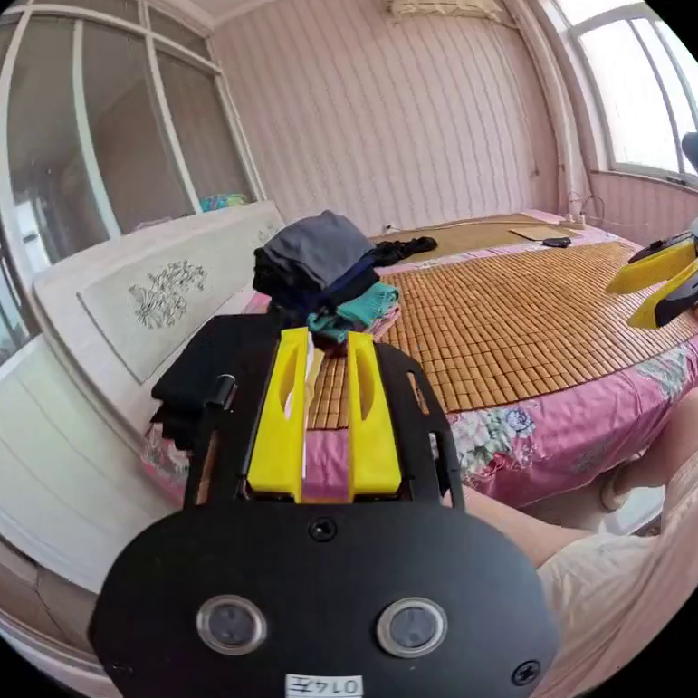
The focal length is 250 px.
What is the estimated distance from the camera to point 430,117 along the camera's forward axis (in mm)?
1538

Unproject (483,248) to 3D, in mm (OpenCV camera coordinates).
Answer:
(761, -543, 1243)

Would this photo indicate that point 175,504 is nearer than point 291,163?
Yes

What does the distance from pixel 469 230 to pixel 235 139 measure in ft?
7.01

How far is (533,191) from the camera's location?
174.8 cm

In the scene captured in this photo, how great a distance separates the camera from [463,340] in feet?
2.15

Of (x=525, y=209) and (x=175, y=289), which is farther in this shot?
(x=525, y=209)

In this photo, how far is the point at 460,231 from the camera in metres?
1.68

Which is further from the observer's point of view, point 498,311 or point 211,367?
point 498,311

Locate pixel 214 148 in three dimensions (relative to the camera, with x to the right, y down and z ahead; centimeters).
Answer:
(-122.1, -181.9, 166.5)

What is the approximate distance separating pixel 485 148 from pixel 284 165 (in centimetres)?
181.5

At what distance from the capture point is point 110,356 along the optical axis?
22.33 inches

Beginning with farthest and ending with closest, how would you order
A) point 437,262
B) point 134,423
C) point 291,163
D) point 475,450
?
point 291,163
point 437,262
point 134,423
point 475,450

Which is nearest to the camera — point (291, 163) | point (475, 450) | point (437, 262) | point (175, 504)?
point (475, 450)

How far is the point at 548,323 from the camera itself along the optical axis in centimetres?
60.4

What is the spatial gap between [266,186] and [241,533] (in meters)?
2.55

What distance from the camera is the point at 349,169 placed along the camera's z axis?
6.099 feet

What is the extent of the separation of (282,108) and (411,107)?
1.12 meters

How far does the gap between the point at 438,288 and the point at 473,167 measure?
1.70 metres

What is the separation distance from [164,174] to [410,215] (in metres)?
1.93

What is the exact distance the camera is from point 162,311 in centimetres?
78.4

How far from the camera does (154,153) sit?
0.90 meters

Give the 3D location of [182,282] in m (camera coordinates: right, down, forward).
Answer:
(-0.698, -0.269, 0.903)
